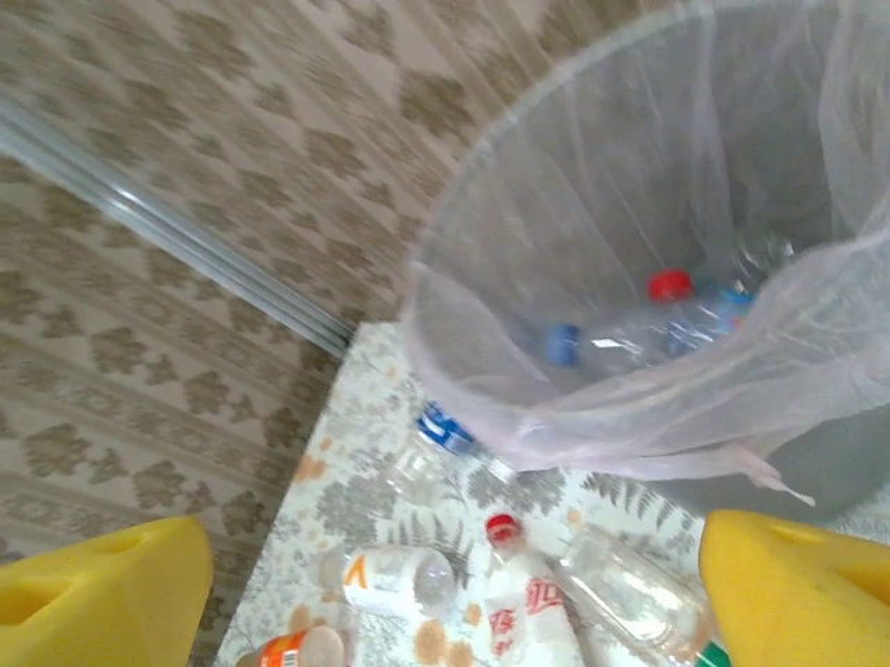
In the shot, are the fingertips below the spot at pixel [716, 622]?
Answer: No.
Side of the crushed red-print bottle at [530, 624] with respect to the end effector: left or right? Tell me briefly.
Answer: Confirmed: right.
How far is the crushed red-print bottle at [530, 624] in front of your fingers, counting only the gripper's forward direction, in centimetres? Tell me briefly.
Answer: 22.2 cm more.
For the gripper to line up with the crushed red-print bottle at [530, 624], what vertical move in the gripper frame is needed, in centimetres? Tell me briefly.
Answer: Around 32.1 cm down, I think.
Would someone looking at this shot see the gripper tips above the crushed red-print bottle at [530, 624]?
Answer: Yes.
